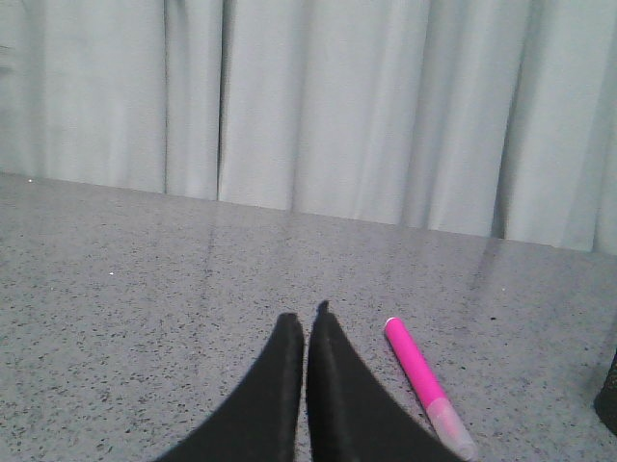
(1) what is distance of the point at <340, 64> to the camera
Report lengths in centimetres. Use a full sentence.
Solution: From the viewpoint of this photo, the point at <340, 64> is 65.8cm away.
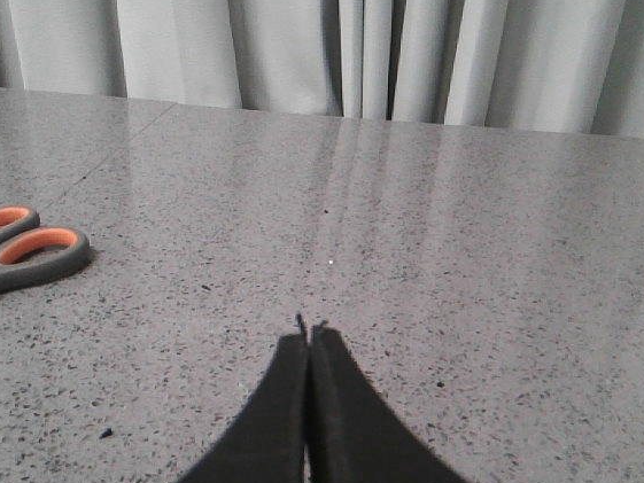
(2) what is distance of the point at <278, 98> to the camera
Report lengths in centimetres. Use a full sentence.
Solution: From the viewpoint of this photo, the point at <278, 98> is 65.9cm away.
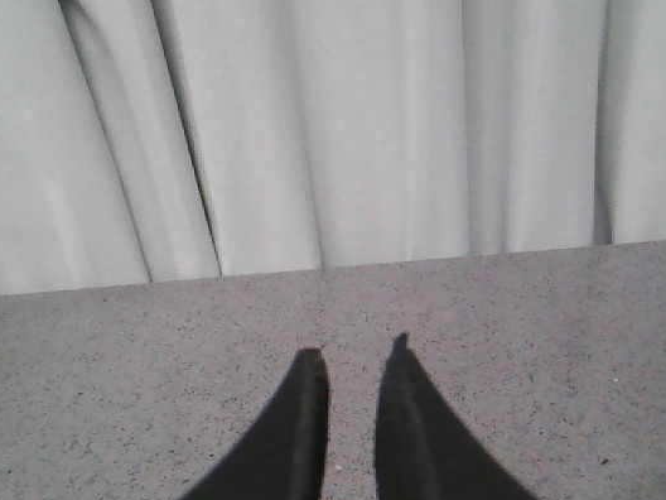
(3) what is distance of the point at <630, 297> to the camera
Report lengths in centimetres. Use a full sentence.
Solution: From the viewpoint of this photo, the point at <630, 297> is 57.9cm away.
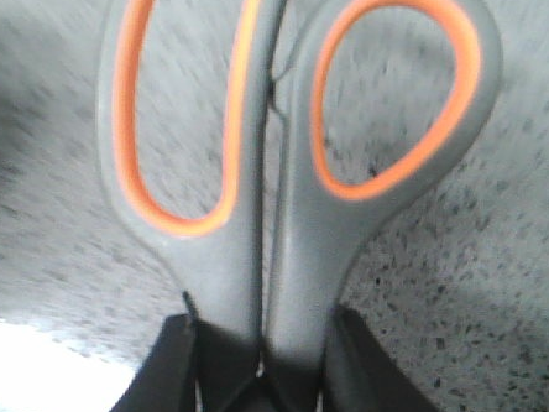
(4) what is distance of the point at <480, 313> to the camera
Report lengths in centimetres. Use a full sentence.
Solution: From the viewpoint of this photo, the point at <480, 313> is 18.5cm away.
